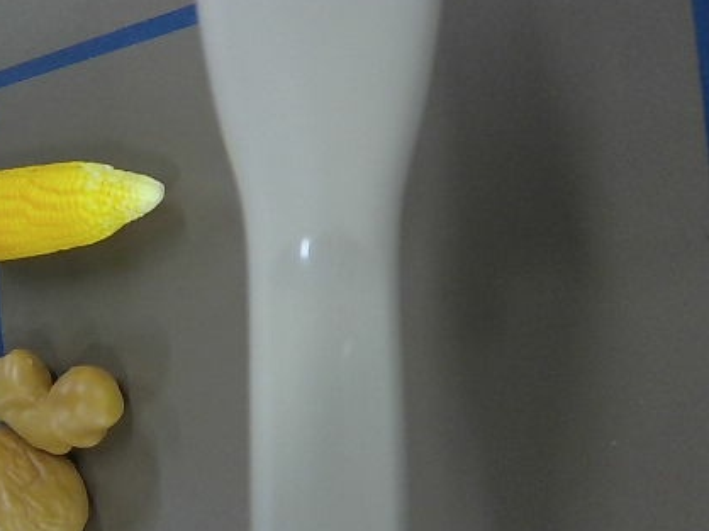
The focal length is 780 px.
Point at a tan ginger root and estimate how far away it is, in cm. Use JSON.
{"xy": [63, 416], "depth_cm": 40.9}
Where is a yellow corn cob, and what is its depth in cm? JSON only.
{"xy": [58, 206], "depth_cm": 38.0}
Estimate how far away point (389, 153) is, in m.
0.127
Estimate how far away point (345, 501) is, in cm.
11.8
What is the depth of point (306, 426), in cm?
12.0
